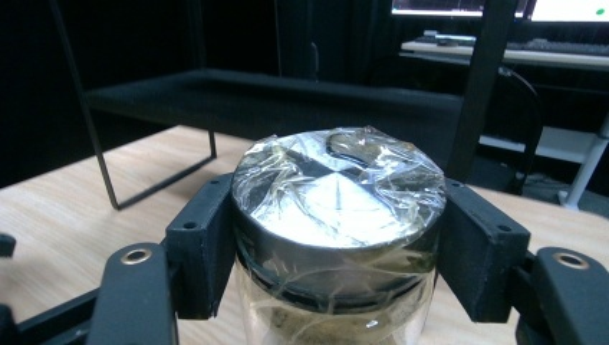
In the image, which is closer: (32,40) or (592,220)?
(592,220)

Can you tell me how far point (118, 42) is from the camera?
1273 mm

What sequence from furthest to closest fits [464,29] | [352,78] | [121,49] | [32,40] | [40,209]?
[352,78]
[464,29]
[121,49]
[32,40]
[40,209]

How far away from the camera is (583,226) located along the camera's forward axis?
35.0cm

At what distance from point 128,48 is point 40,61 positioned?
1.116 feet

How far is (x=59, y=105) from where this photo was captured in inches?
44.41

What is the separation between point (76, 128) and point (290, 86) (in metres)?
1.180

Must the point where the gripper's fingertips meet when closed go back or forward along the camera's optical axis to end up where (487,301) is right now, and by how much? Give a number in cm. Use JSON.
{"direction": "back", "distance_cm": 4.2}

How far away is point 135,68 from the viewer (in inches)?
53.76

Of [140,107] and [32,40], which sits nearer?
[140,107]

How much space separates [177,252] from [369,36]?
231.4cm

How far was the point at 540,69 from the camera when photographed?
1297mm

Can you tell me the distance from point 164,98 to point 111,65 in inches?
46.80

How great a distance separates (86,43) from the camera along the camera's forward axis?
1.176 meters

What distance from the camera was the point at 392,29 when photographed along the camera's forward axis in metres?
2.055

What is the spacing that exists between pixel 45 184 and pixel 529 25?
1.985 metres

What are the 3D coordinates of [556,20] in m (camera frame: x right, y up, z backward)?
(1.191, 0.714, -1.463)

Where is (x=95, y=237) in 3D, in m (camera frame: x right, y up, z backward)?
(-0.256, -0.081, -0.381)

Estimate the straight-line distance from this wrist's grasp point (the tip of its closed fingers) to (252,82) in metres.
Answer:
0.325

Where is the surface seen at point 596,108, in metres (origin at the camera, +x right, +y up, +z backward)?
(1.316, 0.286, -1.396)

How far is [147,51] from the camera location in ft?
4.562

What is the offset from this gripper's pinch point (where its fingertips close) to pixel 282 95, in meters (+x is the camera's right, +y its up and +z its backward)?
(-0.034, 0.093, -0.242)

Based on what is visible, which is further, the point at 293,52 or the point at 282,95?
the point at 293,52

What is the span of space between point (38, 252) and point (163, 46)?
1.338 metres

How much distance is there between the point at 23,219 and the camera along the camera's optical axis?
41.0cm

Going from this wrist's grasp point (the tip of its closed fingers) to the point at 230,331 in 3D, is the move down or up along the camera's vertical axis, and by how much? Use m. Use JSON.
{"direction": "down", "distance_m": 0.134}

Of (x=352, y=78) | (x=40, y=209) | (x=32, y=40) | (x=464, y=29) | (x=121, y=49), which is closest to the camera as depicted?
(x=40, y=209)
